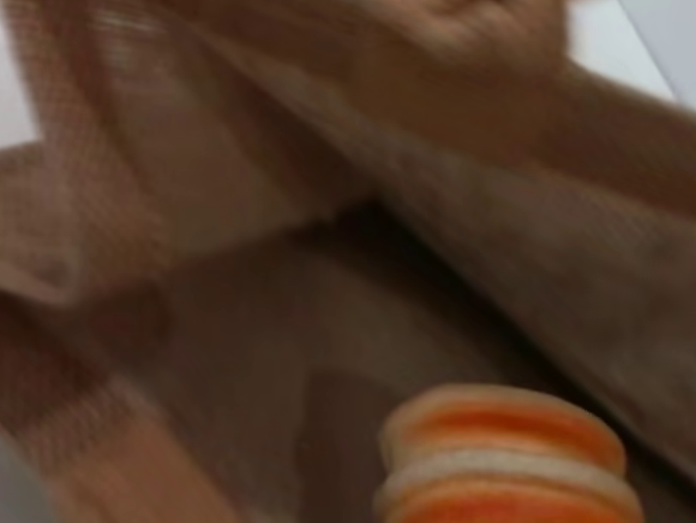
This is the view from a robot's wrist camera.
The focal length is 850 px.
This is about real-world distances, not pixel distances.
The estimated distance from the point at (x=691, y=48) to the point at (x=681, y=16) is 0.02 meters.
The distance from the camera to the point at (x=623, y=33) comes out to 0.49 meters.
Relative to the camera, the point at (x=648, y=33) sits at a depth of 0.49 meters.
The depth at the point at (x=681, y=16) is 0.49 meters.
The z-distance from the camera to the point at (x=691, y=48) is 0.49 meters.
